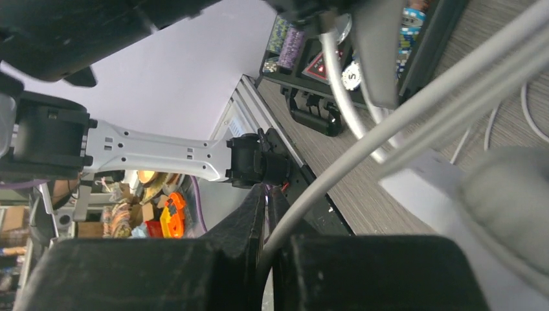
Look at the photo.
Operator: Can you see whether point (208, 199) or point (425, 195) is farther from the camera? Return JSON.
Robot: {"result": "point (208, 199)"}
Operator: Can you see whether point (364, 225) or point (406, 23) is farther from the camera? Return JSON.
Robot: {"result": "point (364, 225)"}
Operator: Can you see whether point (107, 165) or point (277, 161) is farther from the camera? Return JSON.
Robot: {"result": "point (277, 161)"}
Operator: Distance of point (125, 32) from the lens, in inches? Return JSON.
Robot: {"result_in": 4.3}
